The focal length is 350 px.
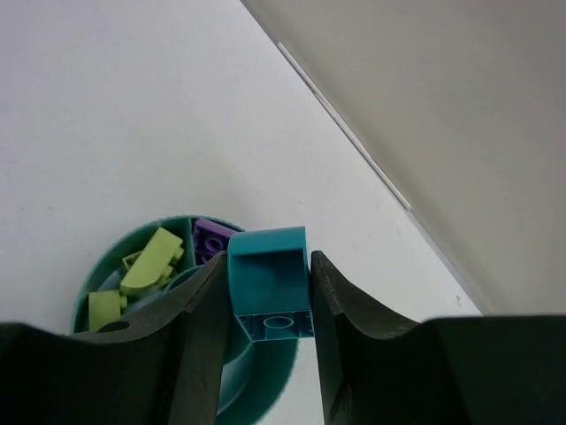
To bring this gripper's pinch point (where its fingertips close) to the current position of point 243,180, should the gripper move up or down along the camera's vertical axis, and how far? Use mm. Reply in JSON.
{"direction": "up", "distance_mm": 59}

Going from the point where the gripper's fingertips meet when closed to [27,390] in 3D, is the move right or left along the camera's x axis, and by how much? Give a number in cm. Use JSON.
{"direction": "left", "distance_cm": 2.0}

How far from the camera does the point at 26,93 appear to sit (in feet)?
1.07

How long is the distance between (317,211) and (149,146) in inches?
8.14

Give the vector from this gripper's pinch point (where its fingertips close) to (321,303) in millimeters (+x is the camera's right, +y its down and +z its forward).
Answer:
(16, 7, -45)

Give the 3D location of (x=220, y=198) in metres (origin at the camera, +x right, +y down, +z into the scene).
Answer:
(-0.070, -0.018, 0.379)

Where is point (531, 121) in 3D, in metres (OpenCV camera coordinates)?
(0.274, -0.103, 0.383)

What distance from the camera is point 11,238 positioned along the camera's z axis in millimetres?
277

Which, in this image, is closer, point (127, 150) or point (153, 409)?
point (153, 409)

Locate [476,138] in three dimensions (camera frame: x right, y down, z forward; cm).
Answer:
(23.7, -9.5, 43.0)

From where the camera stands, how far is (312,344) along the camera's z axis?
364 millimetres

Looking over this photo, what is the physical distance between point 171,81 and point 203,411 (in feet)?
1.30

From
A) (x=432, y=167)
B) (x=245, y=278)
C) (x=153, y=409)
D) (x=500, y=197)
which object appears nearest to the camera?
(x=153, y=409)

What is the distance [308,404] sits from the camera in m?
0.34

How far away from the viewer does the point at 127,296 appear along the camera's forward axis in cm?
24.0

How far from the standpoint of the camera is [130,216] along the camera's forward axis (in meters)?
0.33

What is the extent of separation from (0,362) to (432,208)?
548 millimetres

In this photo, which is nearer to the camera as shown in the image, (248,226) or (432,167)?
(248,226)

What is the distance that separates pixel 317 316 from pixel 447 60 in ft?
1.33

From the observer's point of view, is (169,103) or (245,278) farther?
(169,103)

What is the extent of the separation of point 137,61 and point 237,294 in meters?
0.37

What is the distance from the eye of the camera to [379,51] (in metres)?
0.46

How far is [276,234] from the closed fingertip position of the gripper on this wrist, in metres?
0.01

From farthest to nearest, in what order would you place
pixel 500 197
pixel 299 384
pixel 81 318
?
pixel 500 197 → pixel 299 384 → pixel 81 318

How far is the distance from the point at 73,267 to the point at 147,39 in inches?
11.23

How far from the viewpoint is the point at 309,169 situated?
0.46 m

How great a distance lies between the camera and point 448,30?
1.285 feet
